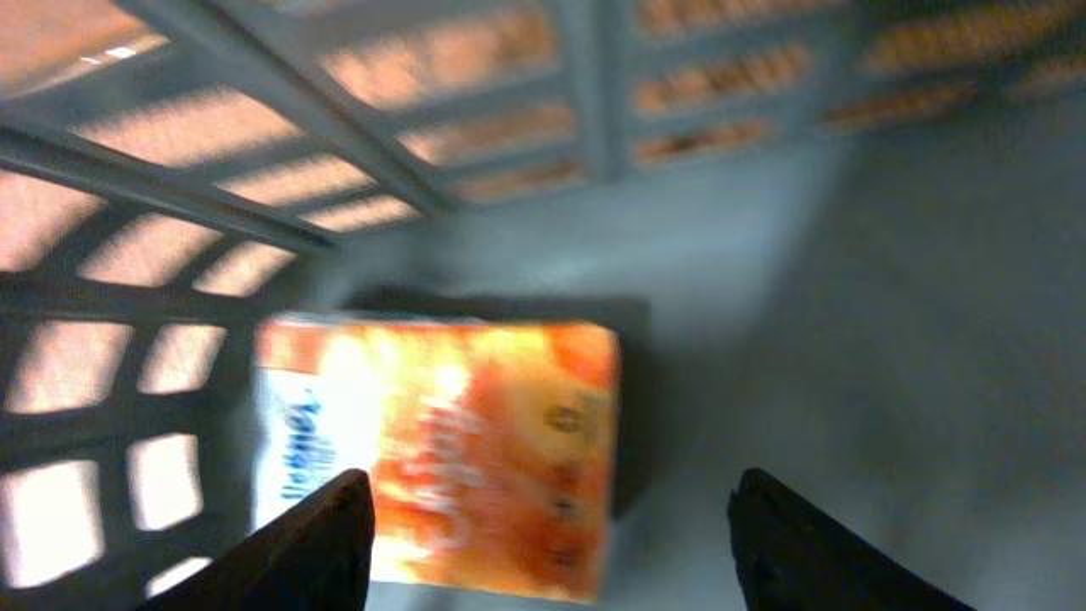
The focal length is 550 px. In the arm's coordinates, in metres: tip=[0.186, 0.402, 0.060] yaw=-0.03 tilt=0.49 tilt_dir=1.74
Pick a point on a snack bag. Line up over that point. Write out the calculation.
Snack bag: at (465, 408)
Where the gripper would land: (546, 487)
Offset right in the image: about -0.016 m
Offset up in the image: about 0.015 m
Image right, in the arm's axes = (cos(yaw), sin(yaw)) = (cos(-0.03), sin(-0.03)) = (1.000, -0.030)
Image up, in the arm's axes = (-sin(yaw), cos(yaw)) = (0.030, 1.000)
Move = offset right * image right + offset up * image up = -0.016 * (1.000, -0.030) + 0.015 * (0.030, 1.000) = (-0.016, 0.015) m
New position = tip + move = (0.186, 0.402) + (-0.016, 0.015) = (0.170, 0.417) m
Length of the move = sqrt((-0.016)^2 + 0.015^2) = 0.022 m
Lined up already (within 0.02 m)? 0.022 >= 0.02, so no
